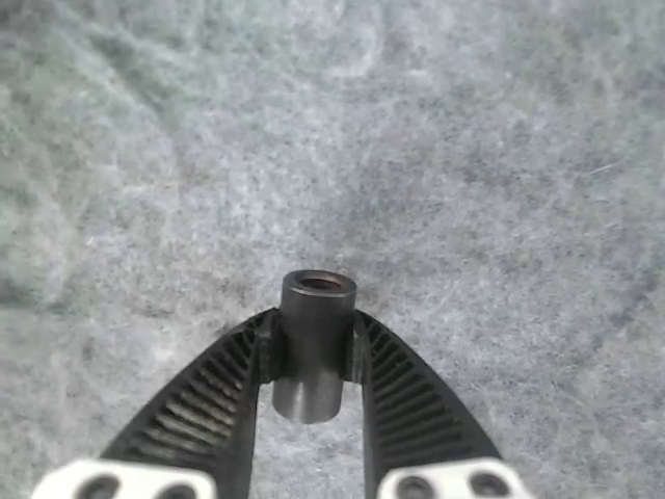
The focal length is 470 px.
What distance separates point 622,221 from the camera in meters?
0.137

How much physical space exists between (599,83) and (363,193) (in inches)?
2.78

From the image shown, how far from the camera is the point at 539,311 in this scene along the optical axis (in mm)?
145

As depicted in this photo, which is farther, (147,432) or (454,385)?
(454,385)

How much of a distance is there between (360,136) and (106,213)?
79 millimetres

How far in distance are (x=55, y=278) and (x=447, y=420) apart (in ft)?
0.413

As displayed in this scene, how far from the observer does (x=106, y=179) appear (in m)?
0.139

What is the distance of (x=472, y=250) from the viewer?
0.141 metres

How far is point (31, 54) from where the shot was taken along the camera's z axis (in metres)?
0.130

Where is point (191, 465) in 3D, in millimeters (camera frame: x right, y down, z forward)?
(-25, 36, 78)

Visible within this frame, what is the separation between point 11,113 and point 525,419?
182 mm

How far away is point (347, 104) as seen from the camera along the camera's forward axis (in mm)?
131

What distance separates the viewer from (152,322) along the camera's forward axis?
0.150m

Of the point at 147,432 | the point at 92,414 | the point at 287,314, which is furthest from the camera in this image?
the point at 92,414

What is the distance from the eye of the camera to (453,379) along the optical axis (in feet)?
0.497

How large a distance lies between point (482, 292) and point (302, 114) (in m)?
0.076

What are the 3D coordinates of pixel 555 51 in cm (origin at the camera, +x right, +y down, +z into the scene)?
(5.7, -5.3, 12.6)

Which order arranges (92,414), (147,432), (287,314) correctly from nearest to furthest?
(147,432), (287,314), (92,414)

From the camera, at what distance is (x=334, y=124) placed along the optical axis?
0.133 m

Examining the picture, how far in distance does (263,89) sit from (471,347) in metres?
0.100

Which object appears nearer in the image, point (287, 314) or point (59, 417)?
point (287, 314)

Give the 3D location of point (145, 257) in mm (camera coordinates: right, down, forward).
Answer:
(-61, 2, 145)
